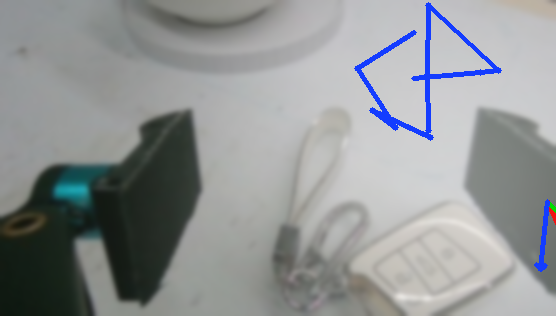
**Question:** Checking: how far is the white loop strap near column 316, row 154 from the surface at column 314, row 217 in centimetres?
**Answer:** 3.9

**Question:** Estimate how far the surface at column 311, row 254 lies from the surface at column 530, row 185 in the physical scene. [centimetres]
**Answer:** 9.9

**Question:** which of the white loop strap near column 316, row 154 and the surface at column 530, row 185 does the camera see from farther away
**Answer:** white loop strap near column 316, row 154

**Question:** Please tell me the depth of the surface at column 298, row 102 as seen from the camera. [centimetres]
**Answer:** 23.2

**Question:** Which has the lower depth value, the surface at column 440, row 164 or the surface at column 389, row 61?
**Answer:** surface at column 440, row 164

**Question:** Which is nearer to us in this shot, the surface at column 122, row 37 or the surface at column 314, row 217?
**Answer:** surface at column 314, row 217

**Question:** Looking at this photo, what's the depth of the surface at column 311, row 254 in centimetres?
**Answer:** 16.5

